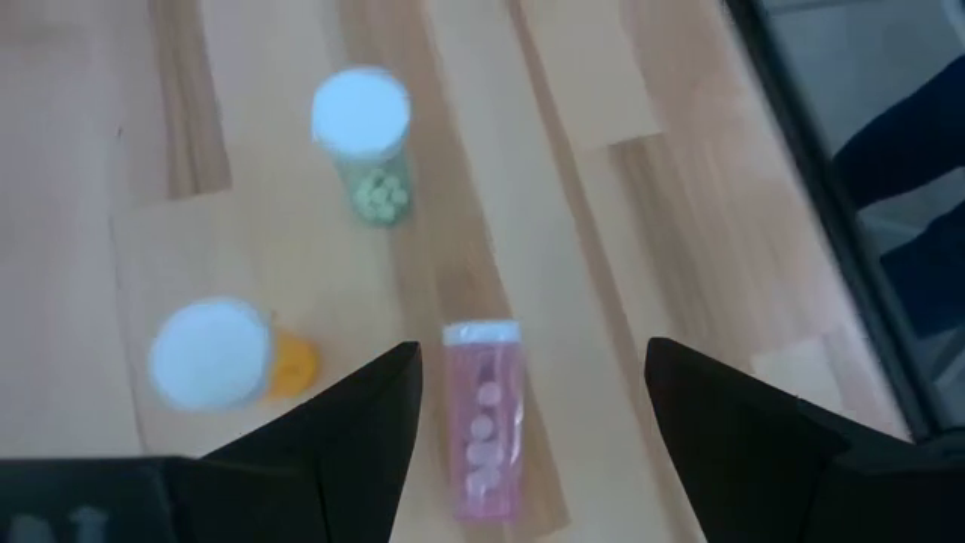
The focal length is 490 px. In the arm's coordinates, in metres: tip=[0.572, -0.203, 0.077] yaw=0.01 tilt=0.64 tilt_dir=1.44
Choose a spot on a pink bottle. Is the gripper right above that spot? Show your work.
Pink bottle: pixel (484, 349)
Going straight down, the gripper lands at: (494, 383)
Gap right in the image ≈ -0.006 m
Gap up in the image ≈ 0.010 m
Image right, in the arm's axes = (cos(yaw), sin(yaw)) = (cos(0.01), sin(0.01)) = (1.000, 0.010)
Image up, in the arm's axes = (-sin(yaw), cos(yaw)) = (-0.010, 1.000)
Move = gap right × image right + gap up × image up = -0.006 × (1.000, 0.010) + 0.010 × (-0.010, 1.000) = (-0.006, 0.010) m
New position = tip + move = (0.572, -0.203) + (-0.006, 0.010) = (0.566, -0.193) m
Distance to move = √((-0.006)² + 0.010²) = 0.012 m
Lined up (within 0.02 m)? 0.012 < 0.02, so yes
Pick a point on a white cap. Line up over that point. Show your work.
White cap: pixel (213, 352)
Going straight down, the gripper lands at: (494, 383)
Gap right in the image ≈ -0.074 m
Gap up in the image ≈ 0.002 m
Image right, in the arm's axes = (cos(yaw), sin(yaw)) = (cos(0.01), sin(0.01)) = (1.000, 0.010)
Image up, in the arm's axes = (-sin(yaw), cos(yaw)) = (-0.010, 1.000)
Move = gap right × image right + gap up × image up = -0.074 × (1.000, 0.010) + 0.002 × (-0.010, 1.000) = (-0.074, 0.001) m
New position = tip + move = (0.572, -0.203) + (-0.074, 0.001) = (0.498, -0.202) m
Distance to move = √((-0.074)² + 0.001²) = 0.074 m
Lined up before the move (within 0.02 m)? 0.074 ≥ 0.02, so no
